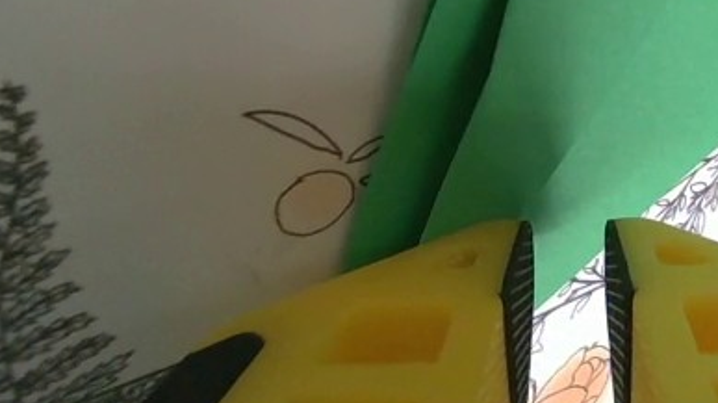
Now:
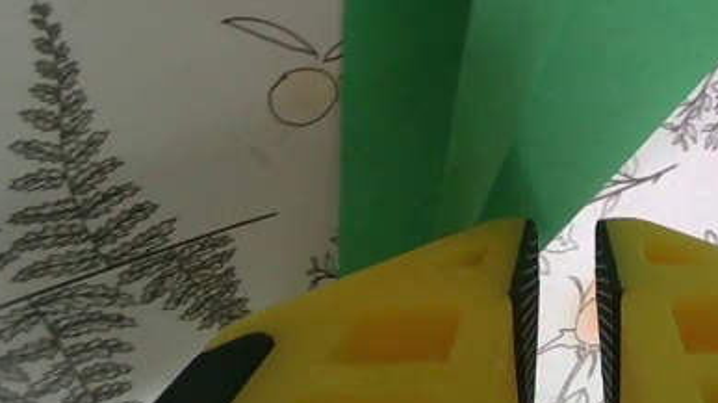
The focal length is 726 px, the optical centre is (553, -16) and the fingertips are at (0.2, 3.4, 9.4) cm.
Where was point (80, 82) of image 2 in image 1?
[46, 188]
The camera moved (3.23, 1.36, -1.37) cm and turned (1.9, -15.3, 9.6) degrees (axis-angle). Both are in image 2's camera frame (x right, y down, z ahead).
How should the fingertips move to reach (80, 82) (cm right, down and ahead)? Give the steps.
In image 1: (46, 188)
Lens distortion: small
With the camera's turn undone = (46, 188) rotated by (-1.9, 15.3, -9.6) degrees = (326, 244)
Shift in x = 326 − 80 = 246 px
Pixels from centre = 326 − 553 = -227 px
Depth = (focal length × move right − pixels from centre × move ahead) / shift = (726 × 3.23 − (-227) × (-1.37)) / 246 = (2344.98 − 310.99) / 246 = 2033.99 / 246 = 8.3 cm
Right of the camera = (x − centre x) × depth / focal length = (80 − 553) × 8.3 / 726 = -5.4 cm
Down from the camera = (y − centre y) × depth / focal length = (82 − (-16)) × 8.3 / 726 = 1.1 cm
From the fingertips = (right, down, depth) − fingertips = (-5.4, 1.1, 8.3) − (0.2, 3.4, 9.4) = (-5.6, -2.3, -1.1) cm
Would closing now pinch that exact spot? no
